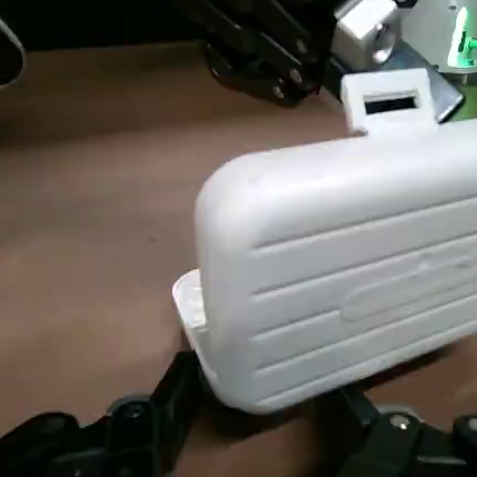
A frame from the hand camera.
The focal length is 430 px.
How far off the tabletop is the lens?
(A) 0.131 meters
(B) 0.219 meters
(A)
